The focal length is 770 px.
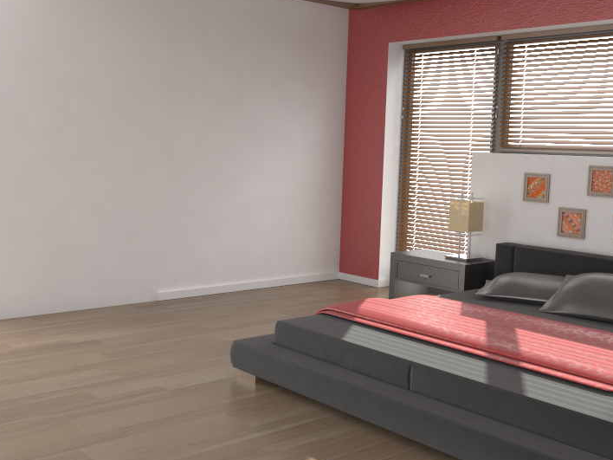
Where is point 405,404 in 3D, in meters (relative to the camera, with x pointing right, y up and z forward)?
(0.40, -0.71, 3.11)

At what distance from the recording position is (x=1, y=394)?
3.61 m

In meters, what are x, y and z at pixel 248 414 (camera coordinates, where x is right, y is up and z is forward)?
(-0.26, -0.83, 3.46)

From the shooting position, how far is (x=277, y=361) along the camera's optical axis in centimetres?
372

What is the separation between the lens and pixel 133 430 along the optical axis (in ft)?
10.6

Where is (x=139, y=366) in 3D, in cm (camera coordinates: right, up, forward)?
(-89, -73, 413)

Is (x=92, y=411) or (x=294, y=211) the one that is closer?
(x=92, y=411)

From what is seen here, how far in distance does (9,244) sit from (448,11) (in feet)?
12.1

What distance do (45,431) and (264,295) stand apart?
3.09 meters

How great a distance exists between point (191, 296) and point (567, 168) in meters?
2.95

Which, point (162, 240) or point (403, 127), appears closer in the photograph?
point (162, 240)

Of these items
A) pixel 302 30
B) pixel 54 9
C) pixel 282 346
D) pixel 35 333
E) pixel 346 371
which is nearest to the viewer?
pixel 346 371

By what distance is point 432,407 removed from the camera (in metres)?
3.07

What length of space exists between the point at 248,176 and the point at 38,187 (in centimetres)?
176

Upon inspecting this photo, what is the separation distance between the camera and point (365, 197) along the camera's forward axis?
6.78 m

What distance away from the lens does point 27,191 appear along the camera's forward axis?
5.10 metres

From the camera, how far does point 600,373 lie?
304 centimetres

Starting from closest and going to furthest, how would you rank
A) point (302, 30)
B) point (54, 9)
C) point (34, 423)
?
point (34, 423), point (54, 9), point (302, 30)

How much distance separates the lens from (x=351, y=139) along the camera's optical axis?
6.88 m

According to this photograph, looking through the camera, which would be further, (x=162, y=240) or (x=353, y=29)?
(x=353, y=29)

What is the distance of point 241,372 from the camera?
3.98 metres

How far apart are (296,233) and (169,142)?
58.7 inches

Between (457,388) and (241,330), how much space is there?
2168 mm
